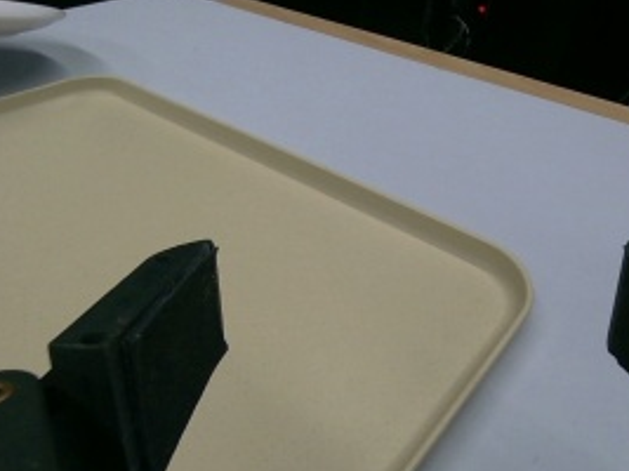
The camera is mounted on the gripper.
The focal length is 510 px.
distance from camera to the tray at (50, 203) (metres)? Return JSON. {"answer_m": 0.30}
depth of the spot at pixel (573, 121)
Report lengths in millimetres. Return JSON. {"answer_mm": 383}
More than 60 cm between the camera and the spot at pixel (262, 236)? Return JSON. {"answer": false}
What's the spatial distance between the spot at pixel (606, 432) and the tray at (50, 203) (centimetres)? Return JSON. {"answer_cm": 30}
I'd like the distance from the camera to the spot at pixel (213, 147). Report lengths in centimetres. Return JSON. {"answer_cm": 35}
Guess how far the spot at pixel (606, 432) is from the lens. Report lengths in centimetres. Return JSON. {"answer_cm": 18}
